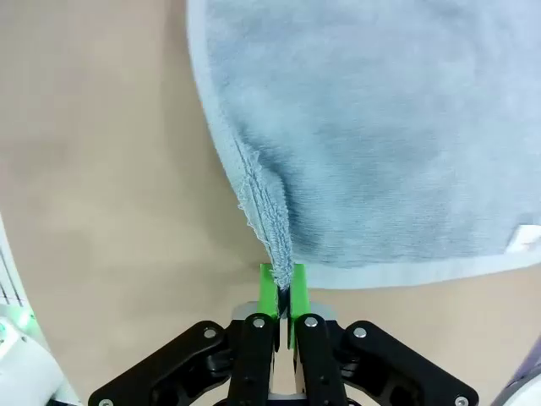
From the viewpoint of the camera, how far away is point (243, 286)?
7.41 inches

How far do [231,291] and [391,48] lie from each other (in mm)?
172

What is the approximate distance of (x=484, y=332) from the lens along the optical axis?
0.252 m

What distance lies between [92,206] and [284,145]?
0.376 feet

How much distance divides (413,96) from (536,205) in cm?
16.9

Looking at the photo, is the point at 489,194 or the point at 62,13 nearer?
the point at 62,13

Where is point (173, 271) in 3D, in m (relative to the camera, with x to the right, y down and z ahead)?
(-0.060, 0.037, 0.178)

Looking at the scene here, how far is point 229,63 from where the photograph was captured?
5.42 inches

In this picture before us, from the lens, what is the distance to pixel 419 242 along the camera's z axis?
7.54 inches

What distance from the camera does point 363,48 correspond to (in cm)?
14.1

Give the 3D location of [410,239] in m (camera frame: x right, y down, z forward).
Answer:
(0.092, 0.020, 0.190)

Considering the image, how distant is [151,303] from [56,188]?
0.095 m

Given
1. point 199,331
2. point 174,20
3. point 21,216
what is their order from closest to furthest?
point 199,331, point 174,20, point 21,216

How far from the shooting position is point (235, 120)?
14.9 cm

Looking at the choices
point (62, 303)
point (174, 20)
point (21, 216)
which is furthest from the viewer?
point (62, 303)

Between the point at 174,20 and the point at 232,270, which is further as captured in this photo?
the point at 232,270

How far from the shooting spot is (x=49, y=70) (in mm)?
124

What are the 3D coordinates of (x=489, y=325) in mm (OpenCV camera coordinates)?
(229, 121, 249)

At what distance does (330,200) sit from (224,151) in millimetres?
65

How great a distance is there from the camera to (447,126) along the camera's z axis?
0.162 metres

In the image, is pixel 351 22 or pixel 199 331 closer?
pixel 199 331

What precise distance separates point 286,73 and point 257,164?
0.048 metres

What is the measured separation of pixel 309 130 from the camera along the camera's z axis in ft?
0.509
